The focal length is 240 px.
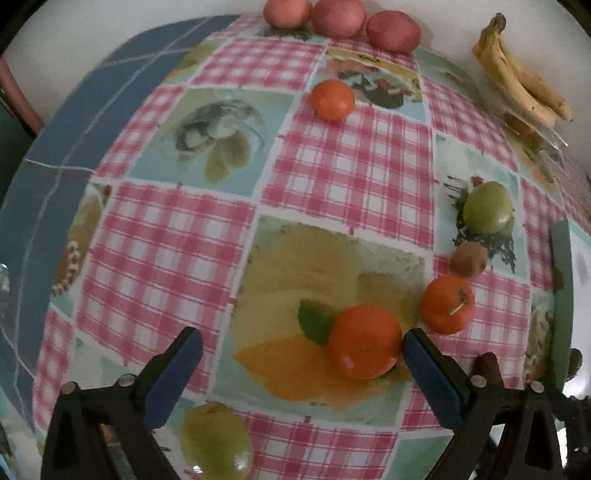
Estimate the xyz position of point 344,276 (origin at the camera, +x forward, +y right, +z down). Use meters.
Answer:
(0.142, 0.030, 0.022)

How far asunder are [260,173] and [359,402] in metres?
0.162

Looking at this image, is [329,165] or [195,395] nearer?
[195,395]

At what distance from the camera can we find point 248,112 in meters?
0.185

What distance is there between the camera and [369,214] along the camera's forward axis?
6.15 inches

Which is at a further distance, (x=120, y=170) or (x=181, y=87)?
(x=181, y=87)

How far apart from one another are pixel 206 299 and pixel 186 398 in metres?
0.065

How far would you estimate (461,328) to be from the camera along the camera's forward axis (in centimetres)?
11.0

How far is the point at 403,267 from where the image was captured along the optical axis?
5.71 inches

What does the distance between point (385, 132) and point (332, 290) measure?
14.0 cm

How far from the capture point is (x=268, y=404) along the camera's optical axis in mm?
115

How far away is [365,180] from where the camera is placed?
0.165 m

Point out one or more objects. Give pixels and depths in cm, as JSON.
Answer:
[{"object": "green fruit", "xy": [487, 207], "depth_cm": 13.1}, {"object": "orange", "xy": [365, 341], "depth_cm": 10.4}, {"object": "kiwi", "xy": [469, 257], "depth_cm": 12.8}]

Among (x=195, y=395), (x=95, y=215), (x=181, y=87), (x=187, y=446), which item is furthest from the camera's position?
(x=181, y=87)

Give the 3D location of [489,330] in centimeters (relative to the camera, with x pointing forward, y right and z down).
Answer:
(13.0, 14.8, 6.6)

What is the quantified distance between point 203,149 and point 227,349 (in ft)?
0.478

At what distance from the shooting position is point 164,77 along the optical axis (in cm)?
21.2

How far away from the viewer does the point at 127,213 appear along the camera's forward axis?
151mm
